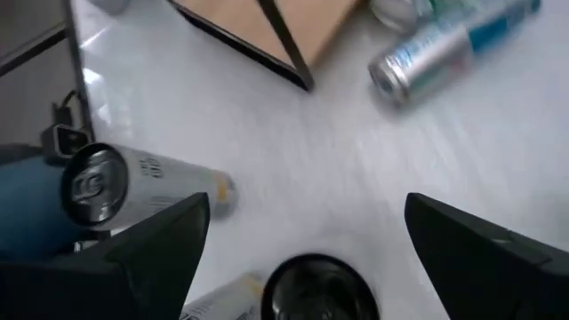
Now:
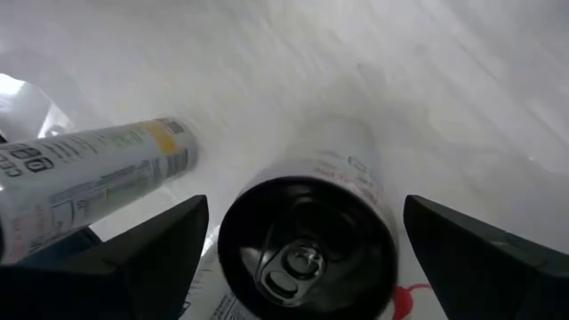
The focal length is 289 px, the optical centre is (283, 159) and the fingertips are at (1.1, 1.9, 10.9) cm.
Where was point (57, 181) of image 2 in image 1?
[160, 188]
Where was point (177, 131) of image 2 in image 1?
[230, 188]
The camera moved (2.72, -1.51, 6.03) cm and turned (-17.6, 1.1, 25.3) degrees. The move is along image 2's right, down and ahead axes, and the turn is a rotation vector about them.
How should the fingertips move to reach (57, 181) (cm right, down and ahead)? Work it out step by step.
In image 1: (160, 188)
Lens distortion: small
Corrected for the turn = (160, 188) rotated by (17.6, -1.1, -25.3) degrees = (160, 153)
Disparity in x = 160 - 57 = 103 px
Pixels from centre = 160 - 283 = -123 px
Depth = (focal length * move right - pixels from centre * move ahead) / disparity = (289 * 2.72 - (-123) * 6.03) / 103 = (786.08 - (-741.69)) / 103 = 1527.77 / 103 = 14.8 cm
Right of the camera ~ -11.8 cm
Down from the camera ~ 1.2 cm
From the fingertips = (right, down, depth) - fingertips = (-11.8, 1.2, 14.8) - (1.1, 1.9, 10.9) = (-12.9, -0.7, 3.9) cm
Is that point where the fingertips would close? no
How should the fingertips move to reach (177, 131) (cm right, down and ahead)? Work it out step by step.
In image 1: (230, 188)
Lens distortion: small
Corrected for the turn = (230, 188) rotated by (17.6, -1.1, -25.3) degrees = (222, 123)
Disparity in x = 222 - 177 = 45 px
Pixels from centre = 222 - 283 = -61 px
Depth = (focal length * move right - pixels from centre * move ahead) / disparity = (289 * 2.72 - (-61) * 6.03) / 45 = (786.08 - (-367.83)) / 45 = 1153.91 / 45 = 25.6 cm
Right of the camera = (x - centre x) * depth / focal length = (177 - 283) * 25.6 / 289 = -9.4 cm
Down from the camera = (y - centre y) * depth / focal length = (131 - 159) * 25.6 / 289 = -2.5 cm
From the fingertips = (right, down, depth) - fingertips = (-9.4, -2.5, 25.6) - (1.1, 1.9, 10.9) = (-10.5, -4.4, 14.7) cm
Is that point where the fingertips would close? no
